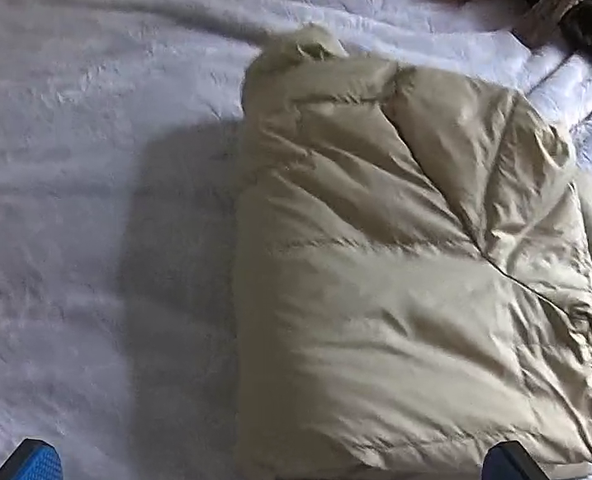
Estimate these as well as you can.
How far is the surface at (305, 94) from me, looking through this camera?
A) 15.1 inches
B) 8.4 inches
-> A)
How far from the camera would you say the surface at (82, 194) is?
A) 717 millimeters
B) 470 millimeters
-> B)
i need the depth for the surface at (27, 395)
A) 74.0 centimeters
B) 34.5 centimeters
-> B)
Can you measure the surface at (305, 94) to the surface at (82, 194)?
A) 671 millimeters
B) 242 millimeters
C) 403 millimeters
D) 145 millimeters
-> B)
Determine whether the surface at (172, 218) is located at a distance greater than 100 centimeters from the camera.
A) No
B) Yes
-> A)
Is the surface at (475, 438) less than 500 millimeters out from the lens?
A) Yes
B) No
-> A)
